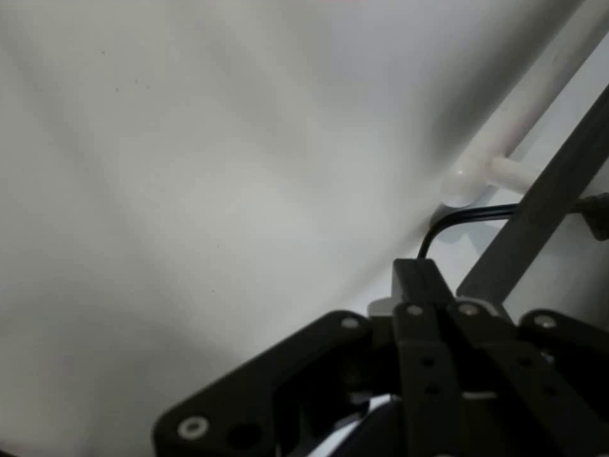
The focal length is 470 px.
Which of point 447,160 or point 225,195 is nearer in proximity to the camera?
point 225,195

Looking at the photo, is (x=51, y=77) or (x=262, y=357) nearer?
(x=262, y=357)

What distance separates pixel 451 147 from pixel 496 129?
0.89 inches

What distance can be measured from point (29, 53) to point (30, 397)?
12.1cm

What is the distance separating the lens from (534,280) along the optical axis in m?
0.266

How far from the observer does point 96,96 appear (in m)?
0.165

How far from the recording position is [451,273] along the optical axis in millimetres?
239

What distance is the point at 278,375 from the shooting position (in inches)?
3.85

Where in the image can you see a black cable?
(460, 216)

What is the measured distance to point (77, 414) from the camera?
0.603ft

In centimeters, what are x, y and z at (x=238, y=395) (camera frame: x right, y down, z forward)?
(-1.3, 3.3, 9.2)

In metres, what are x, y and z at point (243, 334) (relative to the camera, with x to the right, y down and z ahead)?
(-0.026, 0.046, 0.203)

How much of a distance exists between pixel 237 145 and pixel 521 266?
120 millimetres

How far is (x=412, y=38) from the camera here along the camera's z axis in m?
0.207

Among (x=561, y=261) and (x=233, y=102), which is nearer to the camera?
(x=233, y=102)

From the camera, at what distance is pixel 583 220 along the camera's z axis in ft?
0.887

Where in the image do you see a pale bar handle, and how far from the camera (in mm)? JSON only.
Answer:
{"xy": [521, 105], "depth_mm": 215}

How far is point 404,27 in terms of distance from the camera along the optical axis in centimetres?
20.4

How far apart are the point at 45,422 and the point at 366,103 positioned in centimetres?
18.0
